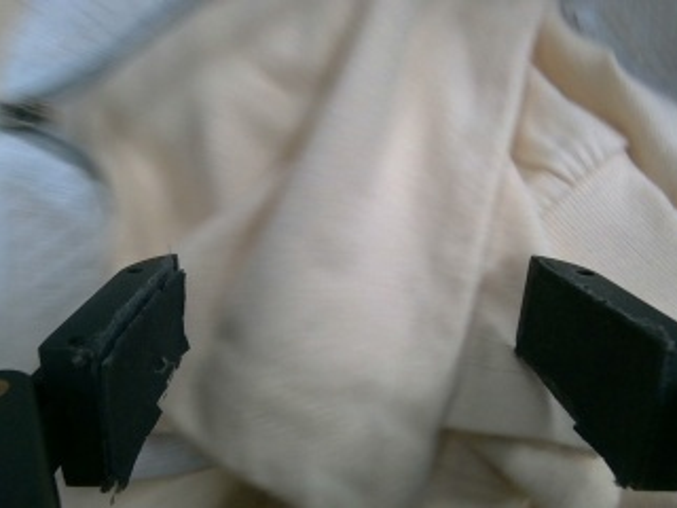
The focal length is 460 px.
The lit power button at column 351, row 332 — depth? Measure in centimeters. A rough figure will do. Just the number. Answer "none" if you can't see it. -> none
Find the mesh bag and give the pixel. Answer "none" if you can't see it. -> none
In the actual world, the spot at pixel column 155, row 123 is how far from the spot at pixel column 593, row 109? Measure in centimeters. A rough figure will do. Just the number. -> 12
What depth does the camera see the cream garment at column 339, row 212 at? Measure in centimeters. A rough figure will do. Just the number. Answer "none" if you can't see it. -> 10
